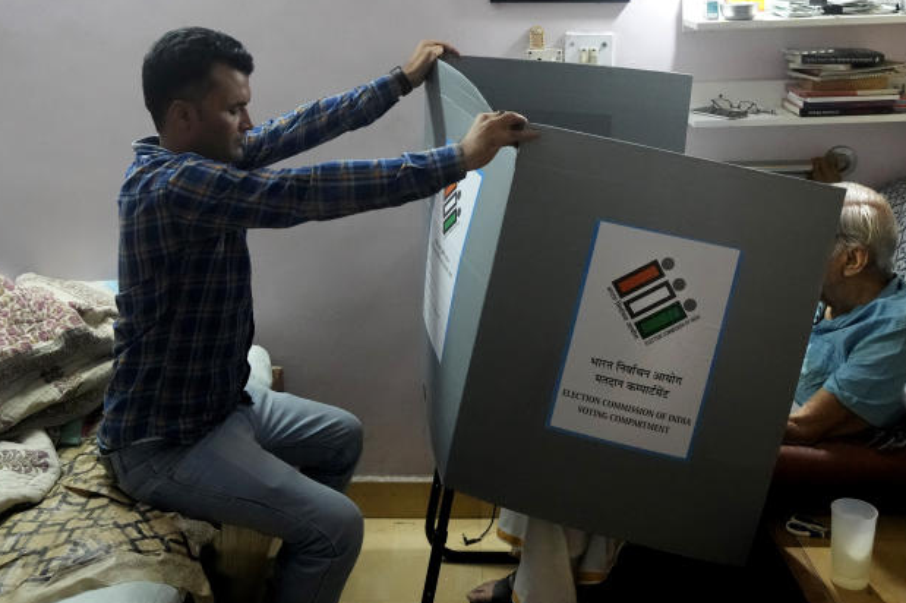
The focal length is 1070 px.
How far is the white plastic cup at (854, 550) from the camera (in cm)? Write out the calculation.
Edges: (857, 499), (845, 590)
Actual size: about 15.6 cm
Apparent size = sqrt((857 - 845)^2 + (590 - 499)^2) = 92 px
Depth = focal length * actual size / apparent size = 1070 * 15.6 / 92 = 181.4 cm
